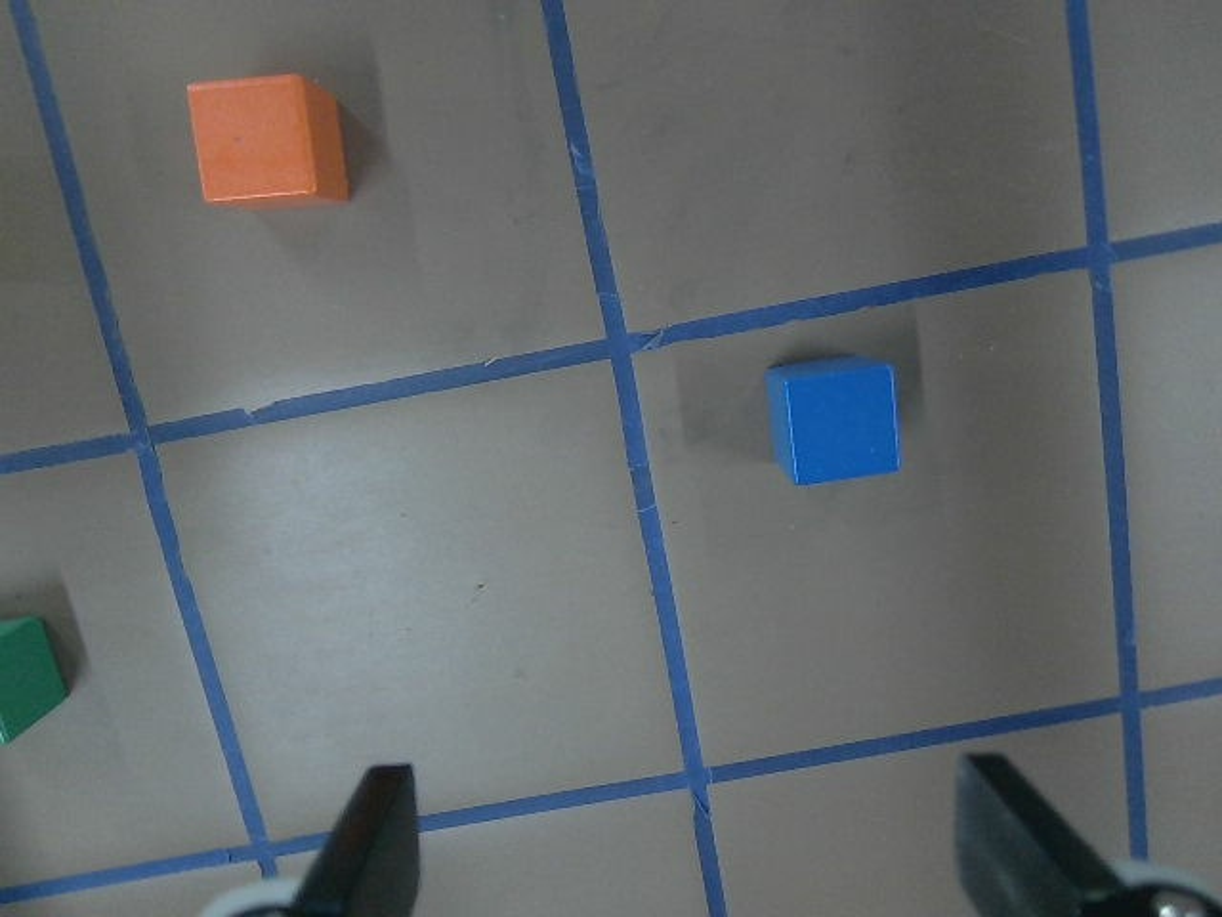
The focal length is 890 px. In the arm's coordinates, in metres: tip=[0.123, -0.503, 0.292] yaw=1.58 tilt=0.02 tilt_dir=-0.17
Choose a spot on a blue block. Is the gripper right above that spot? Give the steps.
Blue block: pixel (833, 405)
Where the gripper would land: (642, 495)
Gap right in the picture ≈ 0.082 m
Gap up in the picture ≈ 0.047 m
Picture right, in the arm's axes = (cos(yaw), sin(yaw)) = (cos(1.58), sin(1.58)) = (-0.009, 1.000)
Picture up, in the arm's axes = (-sin(yaw), cos(yaw)) = (-1.000, -0.009)
Move = gap right × picture right + gap up × picture up = 0.082 × (-0.009, 1.000) + 0.047 × (-1.000, -0.009) = (-0.048, 0.082) m
Goal = tip + move = (0.123, -0.503) + (-0.048, 0.082) = (0.075, -0.421) m
Distance to move = √((-0.048)² + 0.082²) = 0.095 m
Lined up (within 0.02 m)? 0.095 ≥ 0.02, so no
